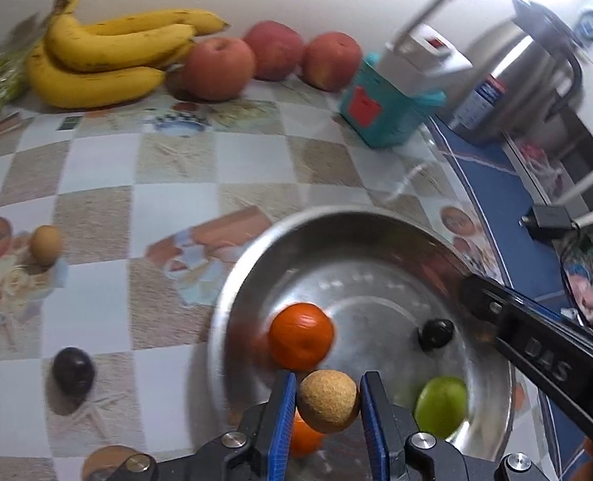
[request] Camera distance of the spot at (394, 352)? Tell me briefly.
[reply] The spot at (394, 352) lies at roughly 8.5 inches from the camera.
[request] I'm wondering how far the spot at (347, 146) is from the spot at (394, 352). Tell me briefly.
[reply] The spot at (347, 146) lies at a distance from the spot at (394, 352) of about 8.2 inches.
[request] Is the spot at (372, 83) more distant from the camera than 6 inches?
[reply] yes
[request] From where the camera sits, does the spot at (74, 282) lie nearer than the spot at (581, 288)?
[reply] yes
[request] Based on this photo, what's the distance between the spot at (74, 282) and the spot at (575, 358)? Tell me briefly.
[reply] The spot at (575, 358) lies at a distance from the spot at (74, 282) of about 10.0 inches.
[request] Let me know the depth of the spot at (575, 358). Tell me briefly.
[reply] In this image, the depth of the spot at (575, 358) is roughly 2.3 inches.
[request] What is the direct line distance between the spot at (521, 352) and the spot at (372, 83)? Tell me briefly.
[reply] distance from the spot at (521, 352) to the spot at (372, 83) is roughly 11.4 inches
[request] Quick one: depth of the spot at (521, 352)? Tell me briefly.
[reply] The distance between the lens and the spot at (521, 352) is 3.1 inches.
